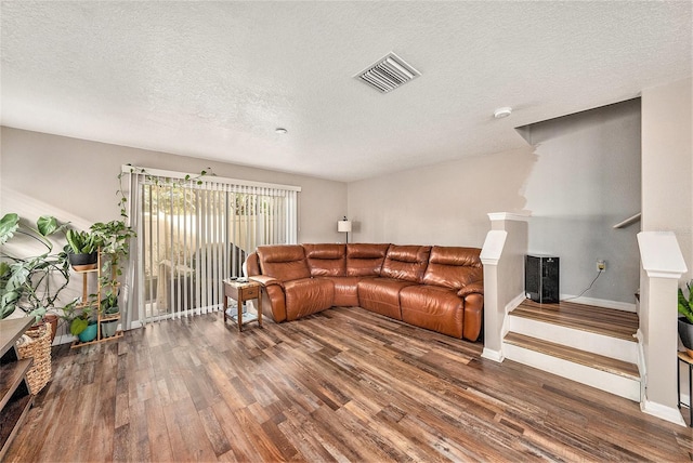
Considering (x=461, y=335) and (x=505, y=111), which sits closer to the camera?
(x=505, y=111)

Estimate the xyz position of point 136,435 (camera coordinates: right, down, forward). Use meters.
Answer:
(-1.27, 1.24, 1.48)

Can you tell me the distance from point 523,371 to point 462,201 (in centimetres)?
247

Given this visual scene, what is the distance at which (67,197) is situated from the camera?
2838 mm

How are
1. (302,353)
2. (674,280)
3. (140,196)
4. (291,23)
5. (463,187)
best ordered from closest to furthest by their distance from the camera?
(291,23)
(674,280)
(302,353)
(140,196)
(463,187)

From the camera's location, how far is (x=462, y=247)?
3.76m

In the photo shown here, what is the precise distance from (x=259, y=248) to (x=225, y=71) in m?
2.67

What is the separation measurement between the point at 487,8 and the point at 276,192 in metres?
3.97

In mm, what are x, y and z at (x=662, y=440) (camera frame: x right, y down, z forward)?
(1831, 1216, 1419)

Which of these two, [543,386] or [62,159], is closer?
[543,386]

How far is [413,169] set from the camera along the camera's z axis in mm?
4543

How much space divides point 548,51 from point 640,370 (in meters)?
2.34

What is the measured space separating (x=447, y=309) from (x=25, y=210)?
4.77 m

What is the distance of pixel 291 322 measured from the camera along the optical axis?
333 centimetres

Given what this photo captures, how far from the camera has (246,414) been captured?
65.1 inches

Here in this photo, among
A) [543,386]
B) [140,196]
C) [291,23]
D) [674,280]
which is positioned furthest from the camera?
[140,196]

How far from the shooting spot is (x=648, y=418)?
1.59 m

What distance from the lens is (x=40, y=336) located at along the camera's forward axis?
199 centimetres

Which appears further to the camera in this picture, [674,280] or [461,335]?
[461,335]

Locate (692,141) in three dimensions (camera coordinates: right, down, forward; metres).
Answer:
(2.38, -0.62, 1.68)

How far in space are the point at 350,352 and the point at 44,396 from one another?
2.40 metres

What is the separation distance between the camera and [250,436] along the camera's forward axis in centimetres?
148

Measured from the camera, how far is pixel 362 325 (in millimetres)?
3225
